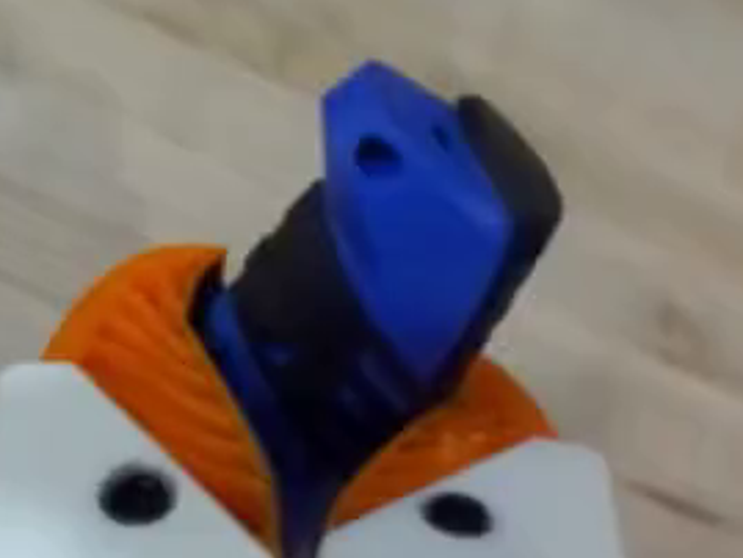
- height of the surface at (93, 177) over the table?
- 0mm
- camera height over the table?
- 470mm
